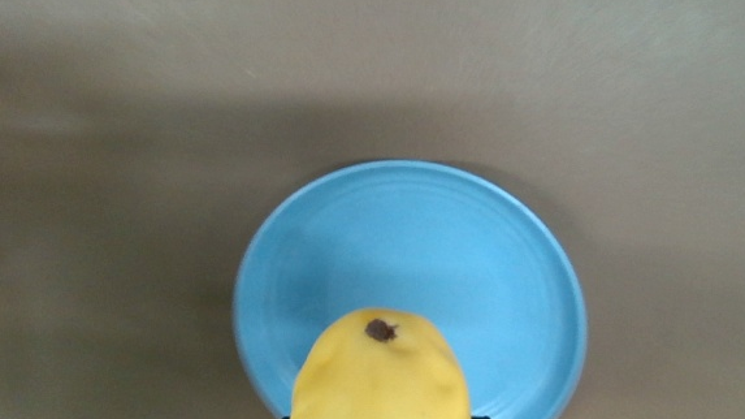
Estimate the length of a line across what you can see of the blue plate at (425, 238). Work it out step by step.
Real size ≈ 19.4 cm
Edges: (240, 269), (586, 330)
Apparent size = √((586 − 240)² + (330 − 269)²) = 351 px
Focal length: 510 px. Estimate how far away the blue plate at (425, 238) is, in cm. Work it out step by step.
Depth = focal length × real size ÷ apparent size = 510 × 19.4 ÷ 351 = 28.2 cm
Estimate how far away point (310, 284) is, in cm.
29.8
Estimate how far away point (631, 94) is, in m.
0.25
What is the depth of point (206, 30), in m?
0.27
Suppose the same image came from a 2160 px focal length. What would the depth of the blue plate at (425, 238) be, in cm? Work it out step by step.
Depth = focal length × real size ÷ apparent size = 2160 × 19.4 ÷ 351 = 119.4 cm
